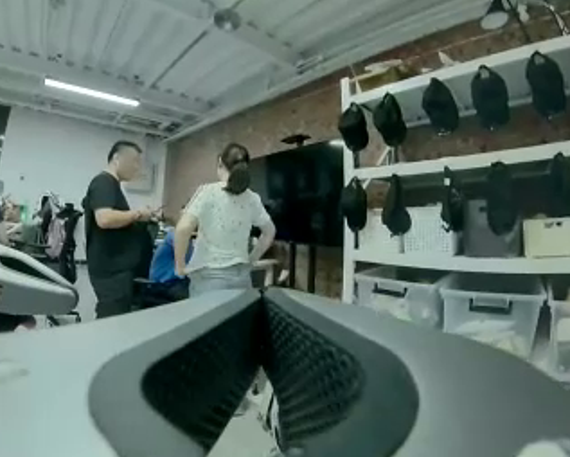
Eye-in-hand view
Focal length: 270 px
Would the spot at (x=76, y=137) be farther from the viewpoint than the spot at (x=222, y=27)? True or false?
True
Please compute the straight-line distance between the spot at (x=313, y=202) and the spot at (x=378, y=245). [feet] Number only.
2.0
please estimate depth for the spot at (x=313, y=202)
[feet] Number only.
5.9
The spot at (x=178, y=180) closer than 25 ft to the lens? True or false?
True
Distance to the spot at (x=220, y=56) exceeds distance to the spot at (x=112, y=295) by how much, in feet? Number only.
3.5
